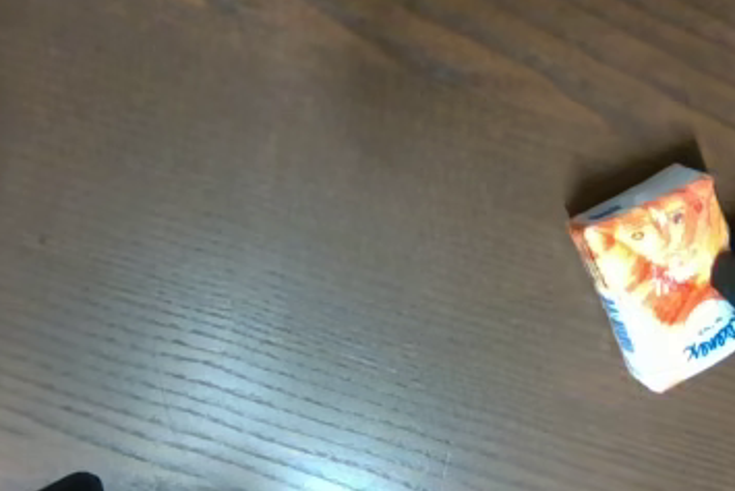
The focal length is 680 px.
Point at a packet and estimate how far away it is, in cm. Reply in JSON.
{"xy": [653, 235], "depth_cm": 24.4}
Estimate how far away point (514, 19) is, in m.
0.257
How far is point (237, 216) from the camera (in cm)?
26.2
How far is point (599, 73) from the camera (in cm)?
26.3
